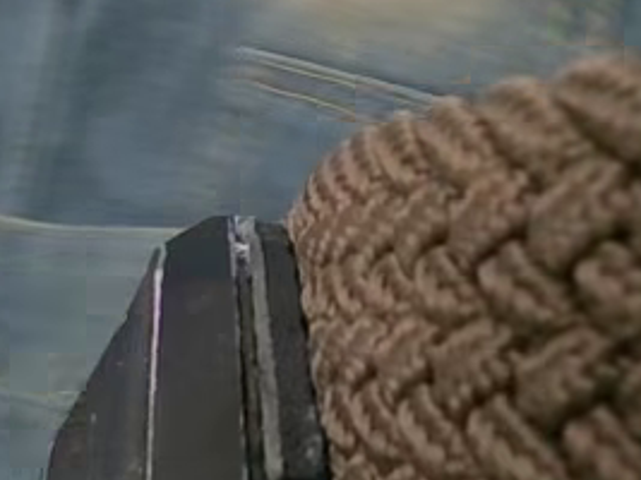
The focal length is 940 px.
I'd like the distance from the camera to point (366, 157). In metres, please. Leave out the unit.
0.07
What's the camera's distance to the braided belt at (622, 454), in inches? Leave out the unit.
2
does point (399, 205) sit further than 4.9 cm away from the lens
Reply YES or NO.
YES
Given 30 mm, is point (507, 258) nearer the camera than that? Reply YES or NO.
NO
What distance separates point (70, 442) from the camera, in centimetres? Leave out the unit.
7
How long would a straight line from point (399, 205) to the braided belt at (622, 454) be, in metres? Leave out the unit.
0.02
